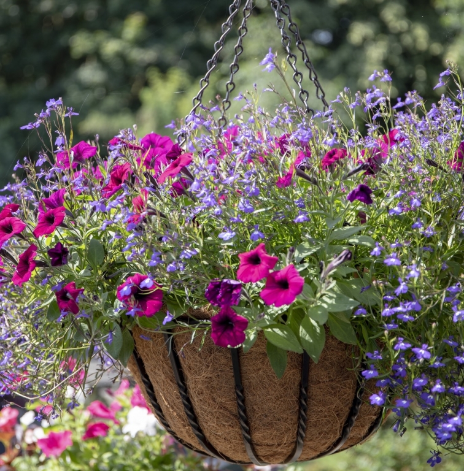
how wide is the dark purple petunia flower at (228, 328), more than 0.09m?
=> No.
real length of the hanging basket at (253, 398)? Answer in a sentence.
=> It's about 0.354m long.
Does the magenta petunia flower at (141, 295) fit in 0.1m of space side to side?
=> Yes.
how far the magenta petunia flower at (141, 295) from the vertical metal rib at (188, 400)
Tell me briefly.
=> 0.193m
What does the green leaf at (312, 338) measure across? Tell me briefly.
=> The green leaf at (312, 338): about 0.031m.
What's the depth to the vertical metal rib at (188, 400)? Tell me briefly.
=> Roughly 1.258m.
